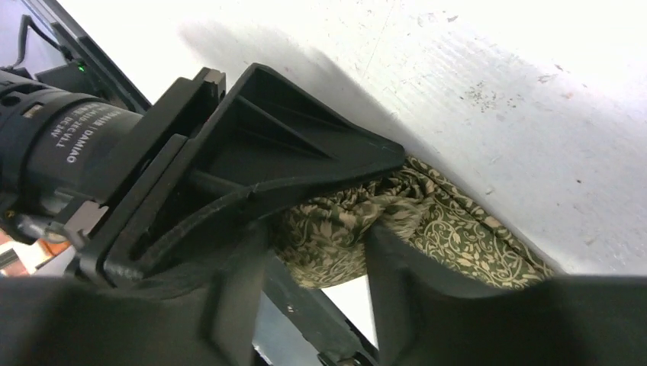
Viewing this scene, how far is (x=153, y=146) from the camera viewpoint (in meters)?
0.113

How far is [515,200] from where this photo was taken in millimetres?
135

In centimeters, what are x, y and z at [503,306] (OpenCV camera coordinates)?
(2.3, 1.6, 4.2)

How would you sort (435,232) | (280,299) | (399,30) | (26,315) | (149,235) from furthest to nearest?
(280,299) → (435,232) → (399,30) → (149,235) → (26,315)

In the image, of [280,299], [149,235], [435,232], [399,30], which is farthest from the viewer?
[280,299]

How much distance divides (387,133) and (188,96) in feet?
0.301

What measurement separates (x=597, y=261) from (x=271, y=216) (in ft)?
0.430

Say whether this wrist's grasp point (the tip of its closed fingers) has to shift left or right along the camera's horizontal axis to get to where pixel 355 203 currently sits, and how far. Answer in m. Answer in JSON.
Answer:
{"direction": "right", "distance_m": 0.019}

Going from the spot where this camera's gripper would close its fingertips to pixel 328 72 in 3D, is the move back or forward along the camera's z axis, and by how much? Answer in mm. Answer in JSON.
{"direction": "forward", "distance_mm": 19}

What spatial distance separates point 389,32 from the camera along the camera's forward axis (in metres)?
0.134

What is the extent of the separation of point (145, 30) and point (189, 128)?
213 millimetres

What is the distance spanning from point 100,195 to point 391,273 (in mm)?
86

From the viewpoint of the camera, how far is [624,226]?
11.2cm

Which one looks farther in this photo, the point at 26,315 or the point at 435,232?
the point at 435,232

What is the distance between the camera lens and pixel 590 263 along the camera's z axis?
0.127 metres

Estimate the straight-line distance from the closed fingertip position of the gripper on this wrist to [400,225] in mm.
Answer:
41

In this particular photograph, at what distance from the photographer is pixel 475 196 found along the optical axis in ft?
0.483

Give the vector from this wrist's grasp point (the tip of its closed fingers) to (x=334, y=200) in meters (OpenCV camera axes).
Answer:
(0.009, -0.010, 0.001)

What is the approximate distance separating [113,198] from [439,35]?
0.403ft

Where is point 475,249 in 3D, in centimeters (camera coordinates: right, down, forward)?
(7.2, 3.1, 15.2)

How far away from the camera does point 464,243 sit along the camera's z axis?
0.507 feet

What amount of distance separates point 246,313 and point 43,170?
9.1cm

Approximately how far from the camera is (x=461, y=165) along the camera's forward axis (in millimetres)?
144

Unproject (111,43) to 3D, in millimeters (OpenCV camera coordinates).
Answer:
(-235, -157, 367)

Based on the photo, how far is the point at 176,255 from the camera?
9.2 centimetres

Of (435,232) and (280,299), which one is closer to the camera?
(435,232)

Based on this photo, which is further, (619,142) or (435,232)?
(435,232)
